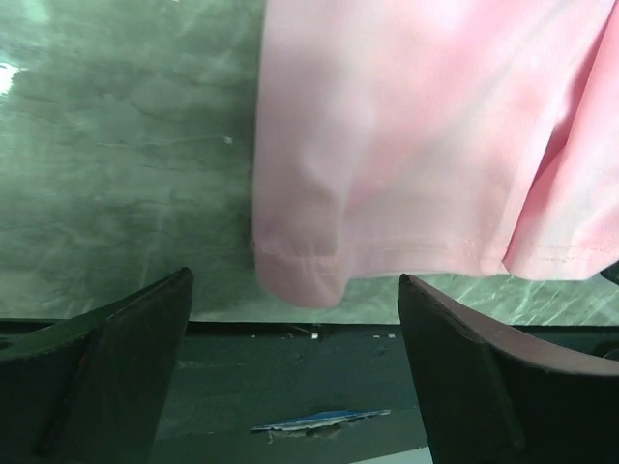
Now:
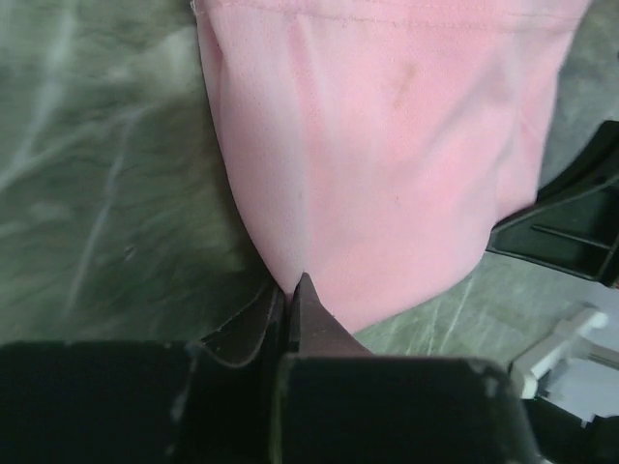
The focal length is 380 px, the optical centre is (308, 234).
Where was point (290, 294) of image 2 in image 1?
on the gripper
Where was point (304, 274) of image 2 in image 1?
moved
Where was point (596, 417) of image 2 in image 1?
out of view
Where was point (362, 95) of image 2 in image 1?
out of view
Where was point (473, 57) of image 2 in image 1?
out of view
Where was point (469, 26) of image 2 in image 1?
out of view
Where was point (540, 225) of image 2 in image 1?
out of view
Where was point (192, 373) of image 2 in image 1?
on the gripper
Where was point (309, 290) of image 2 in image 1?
on the gripper
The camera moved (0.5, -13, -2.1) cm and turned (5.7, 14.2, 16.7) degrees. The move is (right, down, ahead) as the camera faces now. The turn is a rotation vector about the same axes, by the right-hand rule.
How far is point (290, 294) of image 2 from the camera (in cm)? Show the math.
Same point in image 1: it moves with the camera, so can't triangulate
Depth ≈ 11.8 cm
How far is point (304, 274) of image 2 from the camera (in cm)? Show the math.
Same point in image 1: it moved, so can't triangulate
Depth ≈ 13.9 cm
